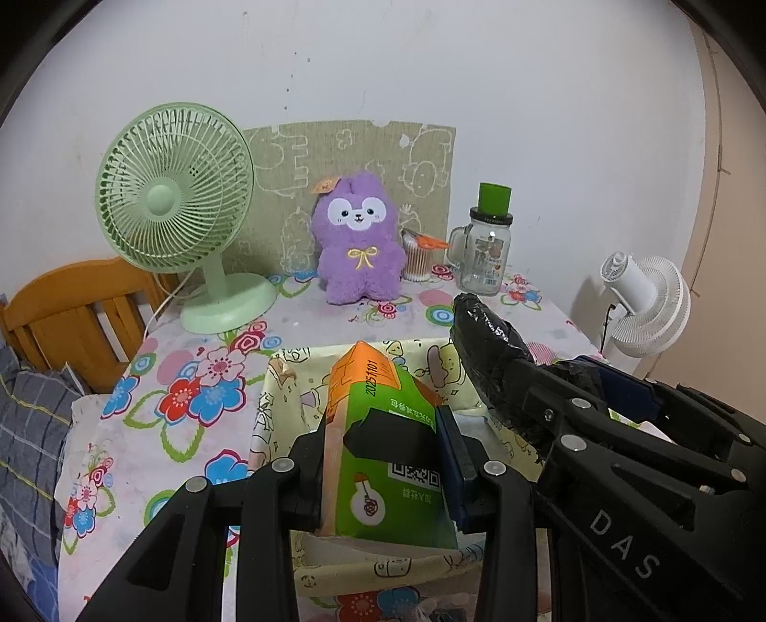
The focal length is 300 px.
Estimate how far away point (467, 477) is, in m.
0.072
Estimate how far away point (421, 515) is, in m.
0.074
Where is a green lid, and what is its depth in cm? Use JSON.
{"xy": [495, 199], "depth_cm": 39.6}
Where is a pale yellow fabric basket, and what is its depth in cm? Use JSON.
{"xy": [283, 383], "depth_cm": 19.3}
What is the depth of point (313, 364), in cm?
20.6
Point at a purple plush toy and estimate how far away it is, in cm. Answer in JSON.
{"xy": [357, 244], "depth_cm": 41.6}
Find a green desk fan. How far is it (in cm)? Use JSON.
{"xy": [177, 206], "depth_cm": 23.8}
